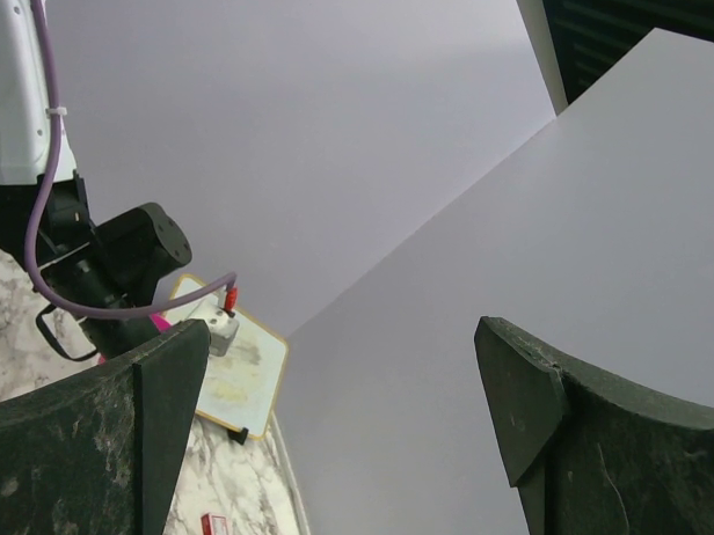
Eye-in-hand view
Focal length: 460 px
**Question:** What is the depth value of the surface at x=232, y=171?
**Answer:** approx. 83.9 cm

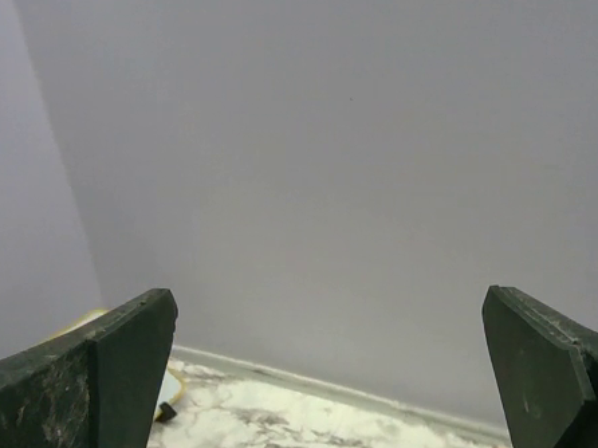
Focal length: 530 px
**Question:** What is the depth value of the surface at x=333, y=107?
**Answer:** approx. 71.1 cm

